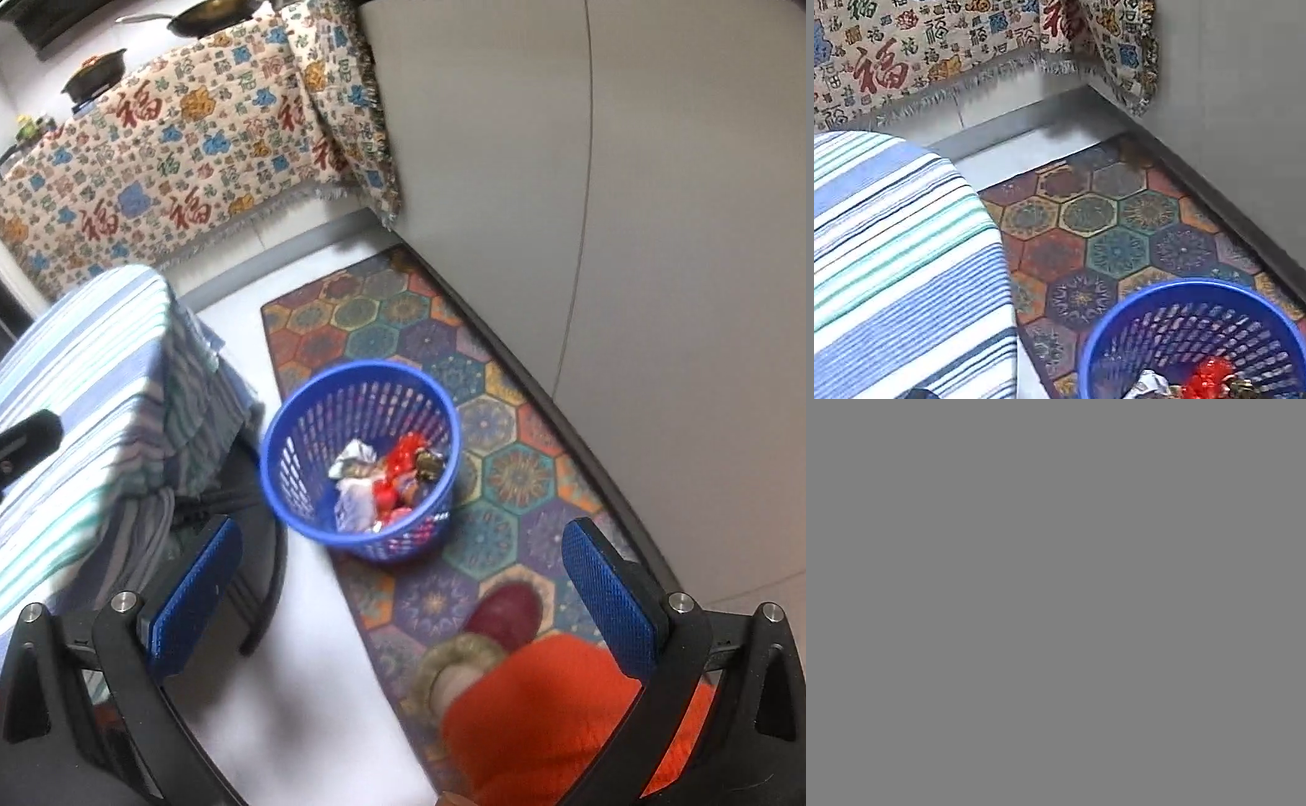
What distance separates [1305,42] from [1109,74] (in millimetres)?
495

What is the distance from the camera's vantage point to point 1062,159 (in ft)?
3.703

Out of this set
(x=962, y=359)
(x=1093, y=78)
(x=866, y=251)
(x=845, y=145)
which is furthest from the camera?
(x=1093, y=78)

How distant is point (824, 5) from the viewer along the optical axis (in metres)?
0.764

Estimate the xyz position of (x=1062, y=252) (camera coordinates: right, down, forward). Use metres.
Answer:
(0.006, 0.104, 0.894)

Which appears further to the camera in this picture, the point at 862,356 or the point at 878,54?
the point at 878,54

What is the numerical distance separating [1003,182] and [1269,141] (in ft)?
2.110

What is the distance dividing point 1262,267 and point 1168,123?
338 millimetres

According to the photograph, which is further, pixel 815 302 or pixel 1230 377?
pixel 1230 377

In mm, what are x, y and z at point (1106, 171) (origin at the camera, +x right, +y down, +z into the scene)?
(107, -66, 1068)

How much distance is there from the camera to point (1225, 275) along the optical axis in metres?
0.789

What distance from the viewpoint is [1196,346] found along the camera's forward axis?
567 millimetres

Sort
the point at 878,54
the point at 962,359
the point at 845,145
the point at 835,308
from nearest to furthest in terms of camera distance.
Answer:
the point at 962,359 < the point at 835,308 < the point at 845,145 < the point at 878,54

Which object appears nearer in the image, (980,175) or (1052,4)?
(1052,4)

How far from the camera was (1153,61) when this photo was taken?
0.827 metres

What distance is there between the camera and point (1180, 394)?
1.889ft

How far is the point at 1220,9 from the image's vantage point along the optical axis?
607 millimetres

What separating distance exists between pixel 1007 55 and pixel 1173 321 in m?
0.745

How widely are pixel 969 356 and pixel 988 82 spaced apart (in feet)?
2.992

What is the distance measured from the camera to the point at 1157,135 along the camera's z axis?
0.955 m

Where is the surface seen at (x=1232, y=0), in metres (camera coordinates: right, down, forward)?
(0.235, -0.293, 0.576)

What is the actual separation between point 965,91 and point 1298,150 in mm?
757

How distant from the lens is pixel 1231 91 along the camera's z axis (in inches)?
26.30
